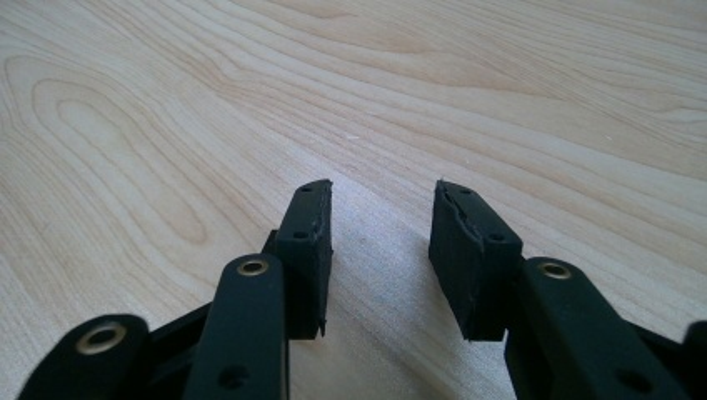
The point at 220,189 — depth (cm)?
Maybe 12.5 cm.
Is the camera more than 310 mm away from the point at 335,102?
No.
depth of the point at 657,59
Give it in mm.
Its depth is about 161 mm.
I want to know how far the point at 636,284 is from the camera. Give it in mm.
That's 103 mm.
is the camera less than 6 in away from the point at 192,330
Yes.
